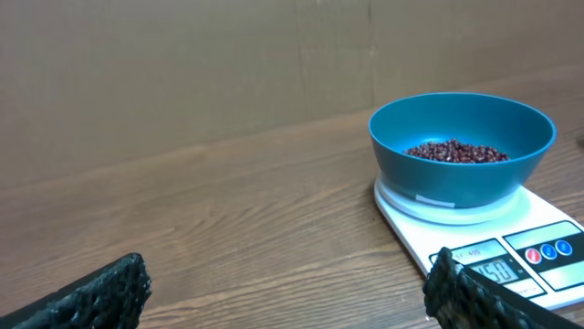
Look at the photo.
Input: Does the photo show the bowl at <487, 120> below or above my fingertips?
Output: In the photo, the bowl at <487, 120> is above the fingertips.
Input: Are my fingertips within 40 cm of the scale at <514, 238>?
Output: yep
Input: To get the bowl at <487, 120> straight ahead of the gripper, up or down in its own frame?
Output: In the tool frame, pointing straight at the bowl at <487, 120> requires the gripper to move down.
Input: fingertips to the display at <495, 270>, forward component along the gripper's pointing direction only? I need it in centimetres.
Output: Around 11.6 cm forward.
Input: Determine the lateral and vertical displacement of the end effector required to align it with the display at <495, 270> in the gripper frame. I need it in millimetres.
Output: The gripper should go 174 mm to the right and 119 mm down.
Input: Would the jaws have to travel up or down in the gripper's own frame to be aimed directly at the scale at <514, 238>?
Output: For pointing at the scale at <514, 238>, the required vertical shift in gripper coordinates is down.
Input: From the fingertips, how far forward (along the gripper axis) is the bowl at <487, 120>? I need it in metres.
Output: Looks like 0.267 m.
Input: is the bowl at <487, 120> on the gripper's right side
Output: yep
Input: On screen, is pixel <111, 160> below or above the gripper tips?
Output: Pixel <111, 160> appears above the gripper tips in the shot.
